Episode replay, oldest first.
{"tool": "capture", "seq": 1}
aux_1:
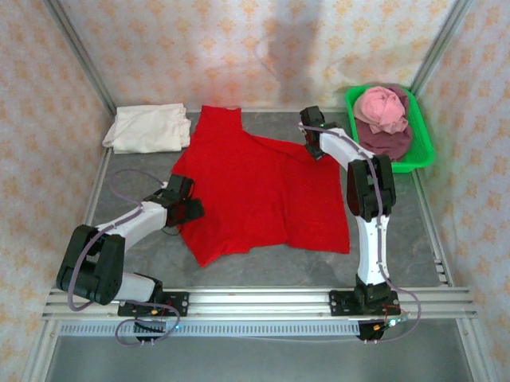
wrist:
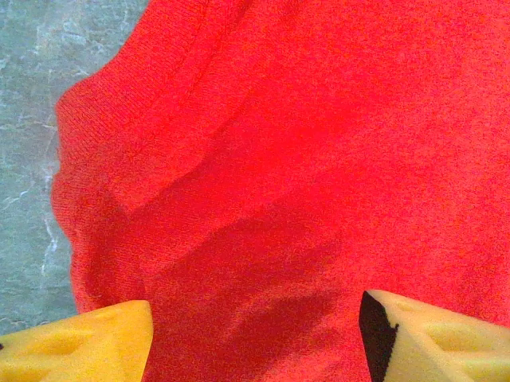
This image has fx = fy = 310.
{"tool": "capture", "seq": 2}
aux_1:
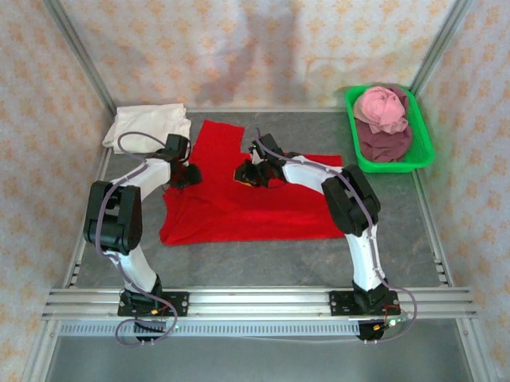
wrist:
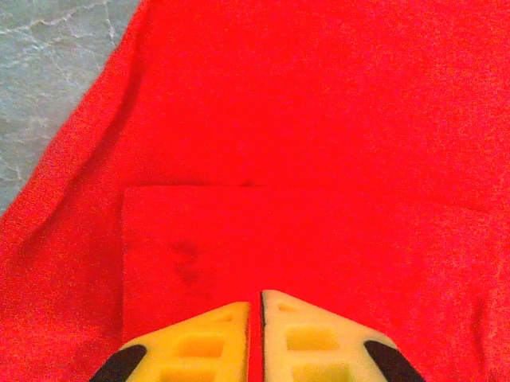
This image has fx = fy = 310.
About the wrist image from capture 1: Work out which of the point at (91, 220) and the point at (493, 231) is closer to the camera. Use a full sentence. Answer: Between the point at (91, 220) and the point at (493, 231), the one more in the foreground is the point at (91, 220).
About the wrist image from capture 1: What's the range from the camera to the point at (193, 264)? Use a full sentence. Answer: The point at (193, 264) appears at a camera distance of 10 centimetres.
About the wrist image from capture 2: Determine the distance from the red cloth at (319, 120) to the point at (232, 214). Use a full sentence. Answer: The straight-line distance between the red cloth at (319, 120) and the point at (232, 214) is 5 centimetres.
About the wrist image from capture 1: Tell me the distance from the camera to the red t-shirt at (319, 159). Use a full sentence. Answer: From where the picture was taken, the red t-shirt at (319, 159) is about 11 centimetres away.
